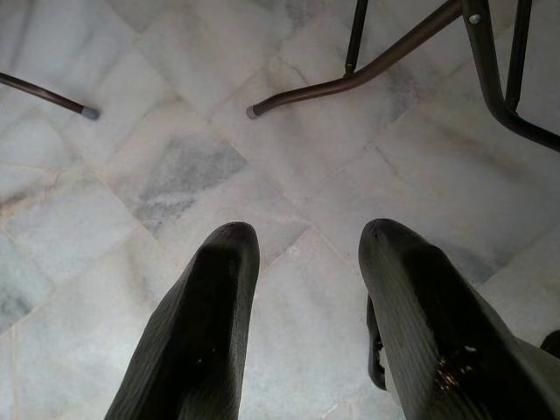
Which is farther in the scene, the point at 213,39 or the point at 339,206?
the point at 213,39

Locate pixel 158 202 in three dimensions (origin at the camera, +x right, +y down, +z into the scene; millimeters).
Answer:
(-262, -12, 751)

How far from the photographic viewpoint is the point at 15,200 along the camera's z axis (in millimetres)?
811

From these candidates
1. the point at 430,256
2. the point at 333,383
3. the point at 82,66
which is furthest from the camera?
the point at 82,66

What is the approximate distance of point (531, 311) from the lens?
619 millimetres

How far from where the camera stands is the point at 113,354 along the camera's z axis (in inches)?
28.08

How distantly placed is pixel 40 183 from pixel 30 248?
14.9 centimetres

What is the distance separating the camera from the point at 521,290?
2.058 feet

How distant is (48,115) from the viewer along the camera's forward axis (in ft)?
2.76

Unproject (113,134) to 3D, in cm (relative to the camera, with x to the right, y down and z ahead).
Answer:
(-38.4, -16.7, 80.3)

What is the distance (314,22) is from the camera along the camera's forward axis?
78.9cm

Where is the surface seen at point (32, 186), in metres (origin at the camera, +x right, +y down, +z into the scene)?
(-0.572, -0.049, 0.810)

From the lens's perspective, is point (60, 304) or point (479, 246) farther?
point (60, 304)

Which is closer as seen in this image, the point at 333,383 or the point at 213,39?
the point at 333,383

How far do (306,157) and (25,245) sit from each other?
2.121 ft

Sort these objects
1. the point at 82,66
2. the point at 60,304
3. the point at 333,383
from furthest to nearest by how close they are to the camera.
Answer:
the point at 82,66 > the point at 60,304 > the point at 333,383

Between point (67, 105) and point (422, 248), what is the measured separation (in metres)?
0.90

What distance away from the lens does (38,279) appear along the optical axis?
0.77 meters

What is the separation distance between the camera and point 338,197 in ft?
2.28

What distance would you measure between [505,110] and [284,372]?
0.55 meters

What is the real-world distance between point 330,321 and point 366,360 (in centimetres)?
9.1

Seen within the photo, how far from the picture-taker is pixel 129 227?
2.467ft

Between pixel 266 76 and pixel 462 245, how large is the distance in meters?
0.52
